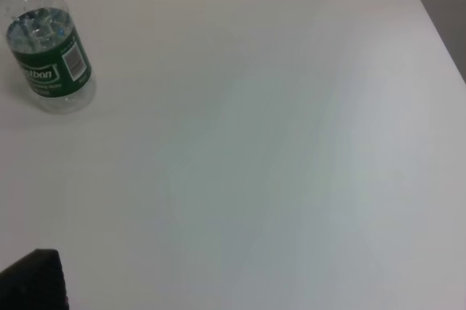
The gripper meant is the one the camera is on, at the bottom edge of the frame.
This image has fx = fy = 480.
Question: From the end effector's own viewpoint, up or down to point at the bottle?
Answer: up

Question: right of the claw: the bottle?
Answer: no

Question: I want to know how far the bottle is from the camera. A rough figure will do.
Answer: about 39 cm

